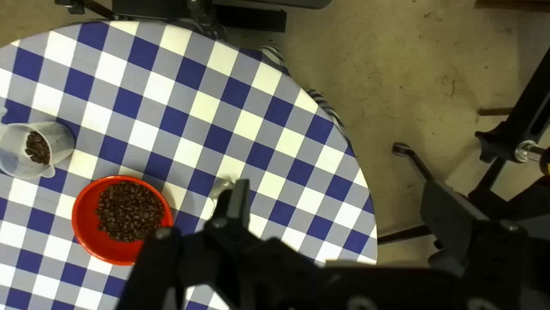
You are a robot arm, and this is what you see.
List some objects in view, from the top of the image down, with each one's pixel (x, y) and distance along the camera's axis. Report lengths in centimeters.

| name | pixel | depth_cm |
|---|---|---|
| checkered tablecloth | [178, 110] | 53.9 |
| clear plastic measuring cup | [14, 161] | 48.4 |
| coffee bean | [127, 212] | 56.0 |
| red bowl | [85, 223] | 53.7 |

